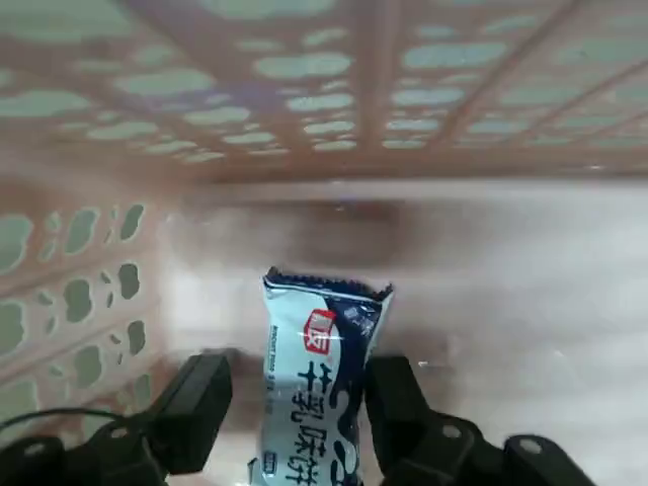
Is the squarish pink lattice-sided plastic basket @ (92, 294) more than 8 cm from where the picture was taken?
Options: No | Yes
Yes
Distance of pixel (408, 408) from the lens?
Options: 3.5 cm | 10.7 cm | 6.1 cm | 18.8 cm
10.7 cm
What is the distance between the camera and pixel (398, 275)?
Options: 30.8 cm | 15.6 cm
15.6 cm
Pixel (395, 113): less than 20 cm from camera?
Options: Yes | No
Yes
